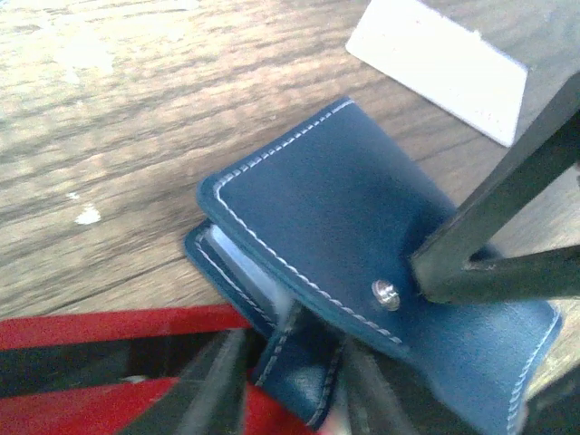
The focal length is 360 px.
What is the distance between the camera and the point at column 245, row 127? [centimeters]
12

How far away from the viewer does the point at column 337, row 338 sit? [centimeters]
10

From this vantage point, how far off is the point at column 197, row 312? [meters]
0.10

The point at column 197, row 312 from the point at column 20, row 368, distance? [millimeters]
43

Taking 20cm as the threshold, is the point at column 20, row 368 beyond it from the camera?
No.

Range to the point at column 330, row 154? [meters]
0.11

